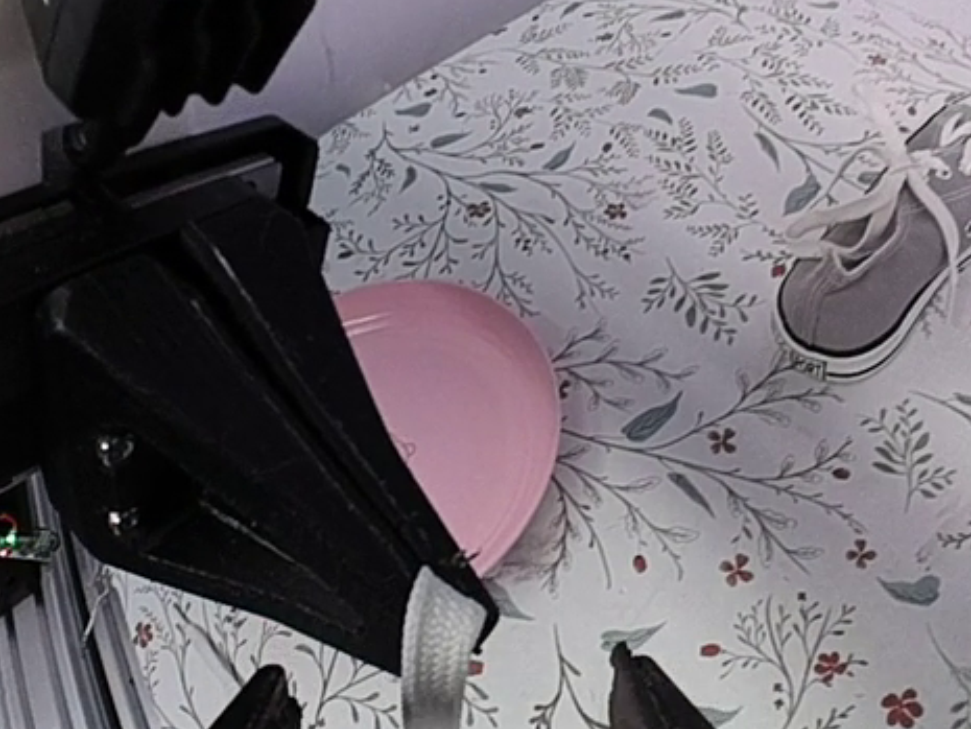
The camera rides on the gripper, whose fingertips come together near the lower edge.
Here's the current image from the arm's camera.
how far from the round pink plate @ x=479, y=402 are the gripper tips right now
Report lengths in millimeters. Answer: 266
